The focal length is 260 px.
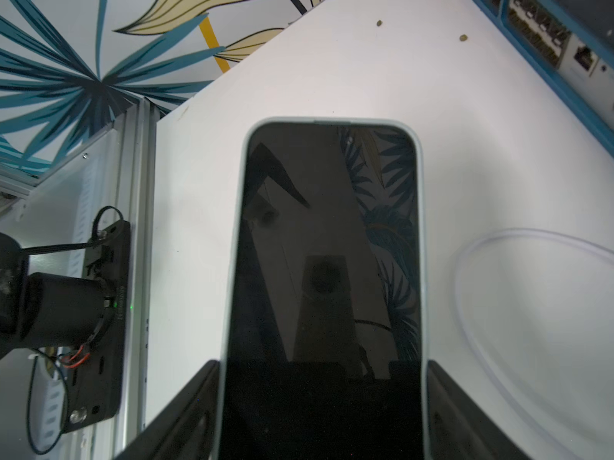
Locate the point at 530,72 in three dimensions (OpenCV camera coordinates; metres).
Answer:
(0.159, -0.104, 0.173)

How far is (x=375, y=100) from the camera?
0.741 ft

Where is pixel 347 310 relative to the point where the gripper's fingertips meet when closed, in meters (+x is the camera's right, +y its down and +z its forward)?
(0.010, -0.021, 0.001)

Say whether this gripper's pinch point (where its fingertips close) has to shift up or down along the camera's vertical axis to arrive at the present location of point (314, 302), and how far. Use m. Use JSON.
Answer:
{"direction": "up", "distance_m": 0.024}

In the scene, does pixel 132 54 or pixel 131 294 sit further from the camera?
pixel 132 54

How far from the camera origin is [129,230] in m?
0.32

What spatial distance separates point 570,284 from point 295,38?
332 mm

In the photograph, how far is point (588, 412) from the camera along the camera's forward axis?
0.386 ft

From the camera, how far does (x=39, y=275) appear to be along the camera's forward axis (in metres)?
0.24

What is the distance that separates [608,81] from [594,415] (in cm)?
15.7

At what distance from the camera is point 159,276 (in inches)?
11.26

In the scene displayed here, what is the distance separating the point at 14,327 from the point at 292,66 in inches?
13.01

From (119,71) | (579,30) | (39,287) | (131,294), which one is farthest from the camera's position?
(119,71)

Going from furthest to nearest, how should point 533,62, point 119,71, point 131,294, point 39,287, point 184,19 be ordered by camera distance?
point 119,71, point 184,19, point 131,294, point 39,287, point 533,62

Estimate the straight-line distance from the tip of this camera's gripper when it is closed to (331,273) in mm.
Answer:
34

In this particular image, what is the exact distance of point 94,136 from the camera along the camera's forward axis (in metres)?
0.46

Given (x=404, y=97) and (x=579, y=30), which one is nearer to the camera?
(x=579, y=30)

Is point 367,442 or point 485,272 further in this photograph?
point 485,272

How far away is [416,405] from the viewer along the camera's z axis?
0.09 metres

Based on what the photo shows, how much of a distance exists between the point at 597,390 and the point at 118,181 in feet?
1.65

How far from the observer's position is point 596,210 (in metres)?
0.14

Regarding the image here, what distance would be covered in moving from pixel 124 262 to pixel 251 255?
262 mm

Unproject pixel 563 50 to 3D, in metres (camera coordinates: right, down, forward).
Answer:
(0.153, -0.100, 0.144)

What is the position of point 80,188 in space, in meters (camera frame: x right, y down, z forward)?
(-0.352, -0.061, 0.420)

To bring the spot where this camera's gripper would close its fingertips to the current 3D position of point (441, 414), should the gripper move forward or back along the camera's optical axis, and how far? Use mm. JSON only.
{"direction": "back", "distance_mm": 19}

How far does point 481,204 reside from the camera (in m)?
0.16
